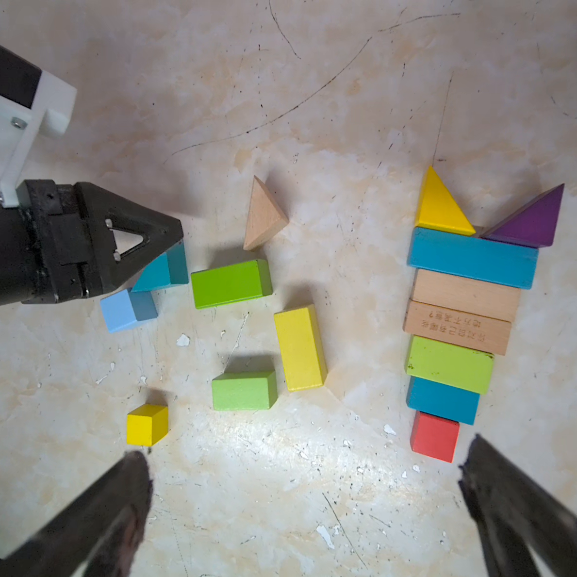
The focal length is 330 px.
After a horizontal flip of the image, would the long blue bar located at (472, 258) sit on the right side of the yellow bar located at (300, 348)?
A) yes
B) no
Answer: B
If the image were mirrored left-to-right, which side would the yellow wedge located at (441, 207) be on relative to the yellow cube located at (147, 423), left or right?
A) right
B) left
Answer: B
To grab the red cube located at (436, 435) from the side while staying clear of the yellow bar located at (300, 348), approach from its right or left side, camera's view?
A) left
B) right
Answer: B
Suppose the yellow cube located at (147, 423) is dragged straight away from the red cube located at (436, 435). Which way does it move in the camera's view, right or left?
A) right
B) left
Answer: B
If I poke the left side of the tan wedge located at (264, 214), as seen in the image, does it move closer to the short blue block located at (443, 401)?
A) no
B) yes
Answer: B
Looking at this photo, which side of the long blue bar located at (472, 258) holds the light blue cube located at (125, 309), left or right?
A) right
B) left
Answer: B
